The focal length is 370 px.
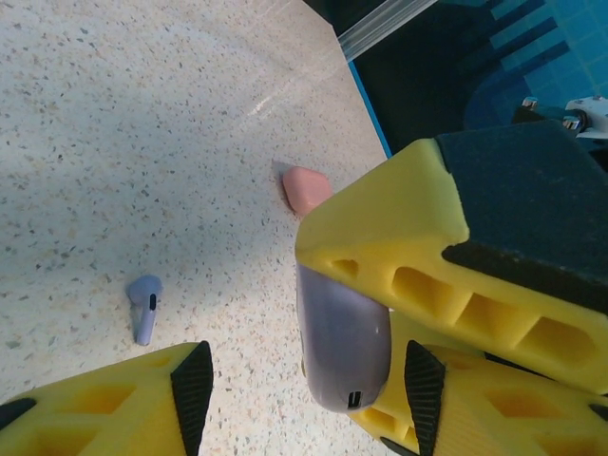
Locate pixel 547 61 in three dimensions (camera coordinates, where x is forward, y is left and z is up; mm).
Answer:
(565, -376, 256)

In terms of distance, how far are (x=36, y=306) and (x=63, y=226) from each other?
0.124ft

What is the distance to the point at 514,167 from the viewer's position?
74mm

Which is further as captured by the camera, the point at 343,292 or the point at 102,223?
the point at 102,223

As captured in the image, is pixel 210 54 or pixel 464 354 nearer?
pixel 464 354

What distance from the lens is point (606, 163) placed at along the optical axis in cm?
9.0

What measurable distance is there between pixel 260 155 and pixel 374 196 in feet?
0.832

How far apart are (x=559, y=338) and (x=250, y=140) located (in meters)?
0.284

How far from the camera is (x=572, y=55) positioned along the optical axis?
1.797 ft

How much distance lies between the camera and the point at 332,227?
80mm

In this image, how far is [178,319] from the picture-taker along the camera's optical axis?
19.5 centimetres

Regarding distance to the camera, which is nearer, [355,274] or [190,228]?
[355,274]

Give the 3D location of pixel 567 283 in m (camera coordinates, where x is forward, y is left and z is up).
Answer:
(0.055, -0.040, -0.008)

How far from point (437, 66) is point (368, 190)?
673 mm

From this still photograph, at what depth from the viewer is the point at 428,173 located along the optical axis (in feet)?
0.242

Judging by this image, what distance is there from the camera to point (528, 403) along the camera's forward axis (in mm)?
65

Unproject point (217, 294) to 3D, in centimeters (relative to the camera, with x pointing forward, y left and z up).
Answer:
(22.3, 5.2, -4.0)

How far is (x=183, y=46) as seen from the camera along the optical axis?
0.956ft

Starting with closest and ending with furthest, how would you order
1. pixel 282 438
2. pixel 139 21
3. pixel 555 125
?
pixel 555 125 → pixel 282 438 → pixel 139 21

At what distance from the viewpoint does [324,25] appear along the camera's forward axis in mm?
639

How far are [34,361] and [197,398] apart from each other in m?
0.094

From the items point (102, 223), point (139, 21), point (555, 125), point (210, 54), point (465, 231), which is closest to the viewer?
point (465, 231)

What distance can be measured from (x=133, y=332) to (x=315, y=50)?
0.497m
